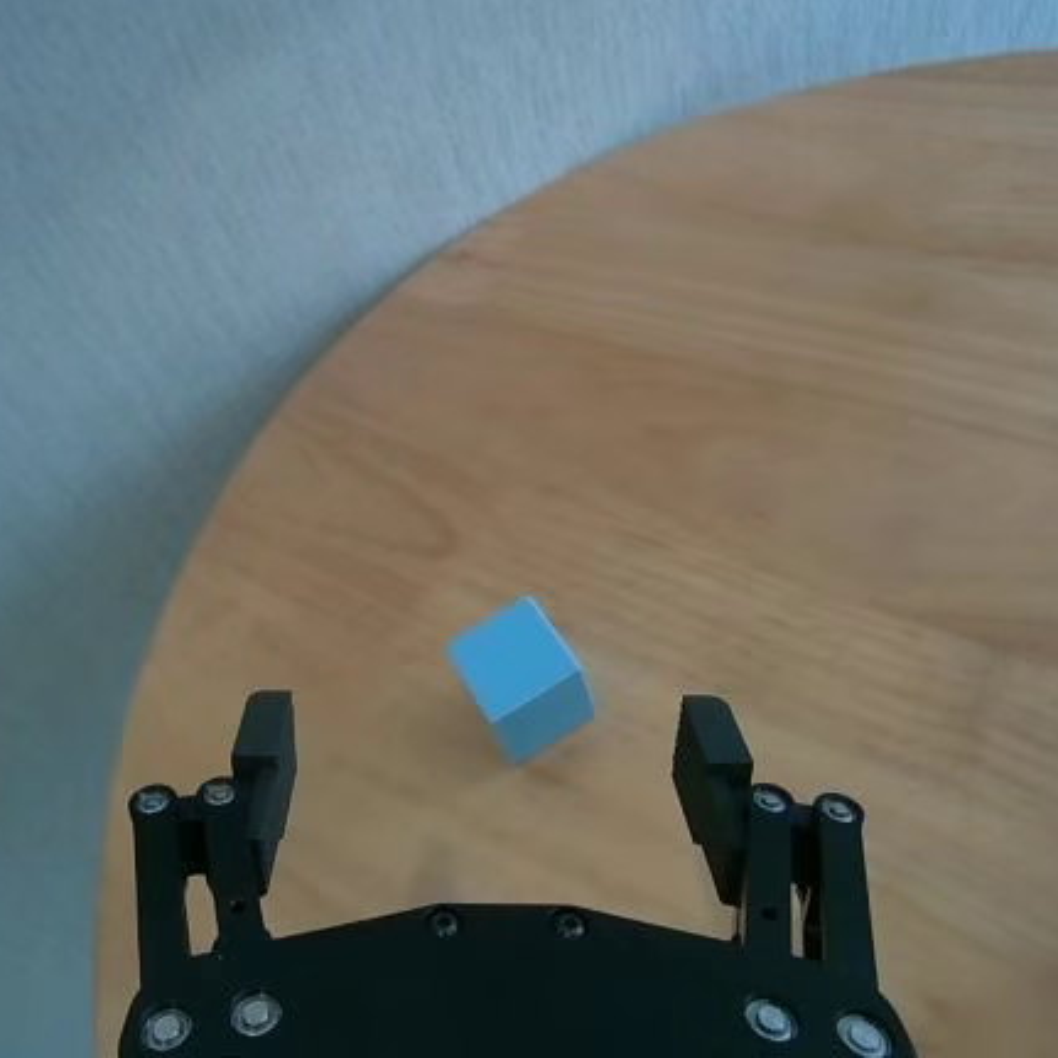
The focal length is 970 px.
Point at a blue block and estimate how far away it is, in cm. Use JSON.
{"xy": [516, 664], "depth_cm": 27.3}
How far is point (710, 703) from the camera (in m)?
0.16
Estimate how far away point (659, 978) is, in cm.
10.8
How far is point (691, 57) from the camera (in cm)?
45.4
